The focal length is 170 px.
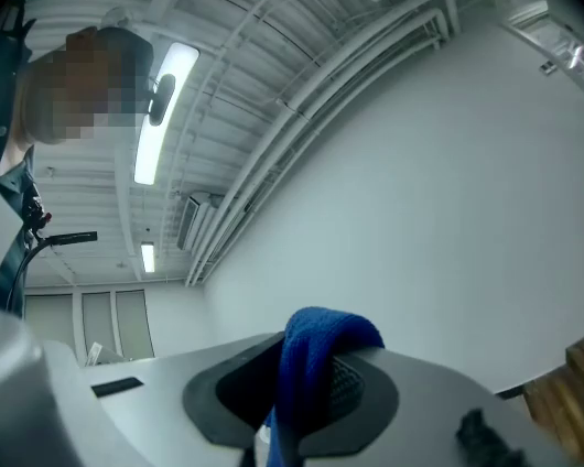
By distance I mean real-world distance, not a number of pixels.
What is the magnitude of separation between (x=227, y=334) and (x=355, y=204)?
3139mm

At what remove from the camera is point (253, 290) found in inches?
84.41

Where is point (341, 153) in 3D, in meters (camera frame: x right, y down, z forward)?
(0.416, -0.695, 1.352)

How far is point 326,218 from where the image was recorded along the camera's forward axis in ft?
4.647

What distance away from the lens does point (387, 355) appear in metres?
0.060

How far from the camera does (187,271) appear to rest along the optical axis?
3510mm

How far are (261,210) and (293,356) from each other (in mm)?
2091

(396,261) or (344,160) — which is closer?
(396,261)

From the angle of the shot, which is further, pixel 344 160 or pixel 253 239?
pixel 253 239

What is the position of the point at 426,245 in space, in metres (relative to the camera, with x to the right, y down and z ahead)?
(0.832, 0.052, 0.856)

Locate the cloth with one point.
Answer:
(306, 393)

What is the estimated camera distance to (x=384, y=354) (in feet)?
0.203

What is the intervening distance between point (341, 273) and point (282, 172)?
45.19 inches

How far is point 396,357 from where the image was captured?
5.7 centimetres

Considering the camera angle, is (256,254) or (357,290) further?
(256,254)

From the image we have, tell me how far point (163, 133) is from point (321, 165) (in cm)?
130.7

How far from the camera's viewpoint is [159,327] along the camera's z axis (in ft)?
8.997

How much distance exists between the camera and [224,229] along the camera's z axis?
2240 millimetres
